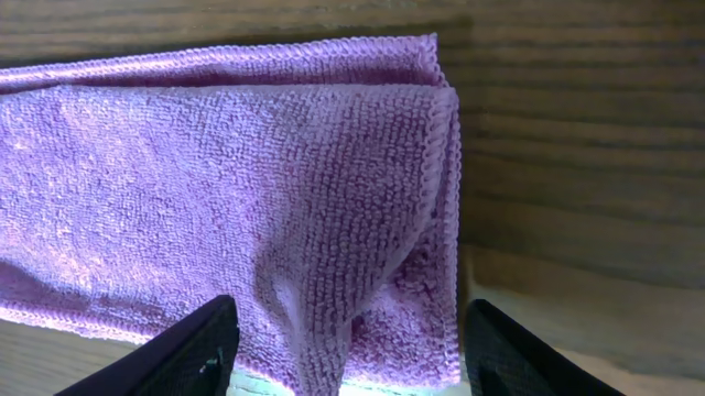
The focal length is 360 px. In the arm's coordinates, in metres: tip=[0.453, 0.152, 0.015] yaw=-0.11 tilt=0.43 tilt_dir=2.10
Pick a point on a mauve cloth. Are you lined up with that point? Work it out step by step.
Mauve cloth: at (236, 171)
Going straight down, the gripper lands at: (348, 327)
Gap right in the picture ≈ -0.033 m
Gap up in the picture ≈ 0.041 m
Picture right, in the arm's axes = (cos(yaw), sin(yaw)) = (cos(-0.11), sin(-0.11)) = (0.994, -0.110)
Picture up, in the arm's axes = (-sin(yaw), cos(yaw)) = (0.110, 0.994)
Move = gap right × picture right + gap up × picture up = -0.033 × (0.994, -0.110) + 0.041 × (0.110, 0.994) = (-0.028, 0.044) m
Target = tip + move = (0.453, 0.152) + (-0.028, 0.044) = (0.425, 0.196) m
Distance to move = √((-0.028)² + 0.044²) = 0.052 m
Lined up (within 0.02 m)? 0.052 ≥ 0.02, so no
